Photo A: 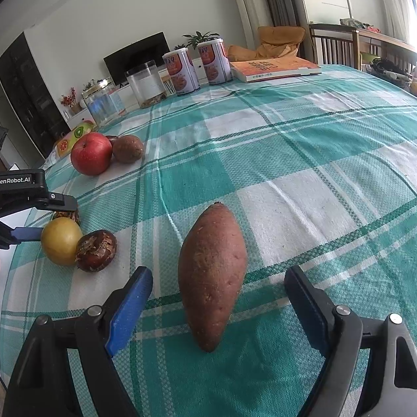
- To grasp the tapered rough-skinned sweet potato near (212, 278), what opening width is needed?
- 36 millimetres.
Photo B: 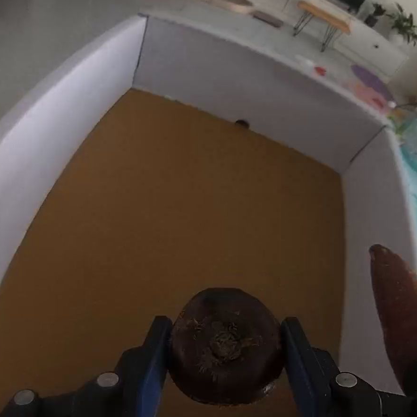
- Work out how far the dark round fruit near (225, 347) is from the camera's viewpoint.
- 87 millimetres.
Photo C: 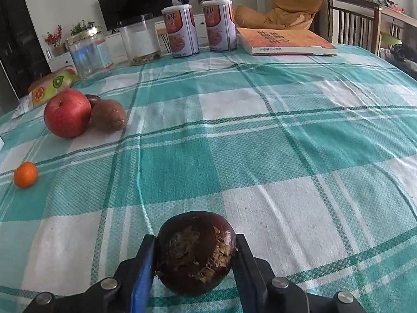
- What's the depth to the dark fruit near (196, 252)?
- 93 millimetres.
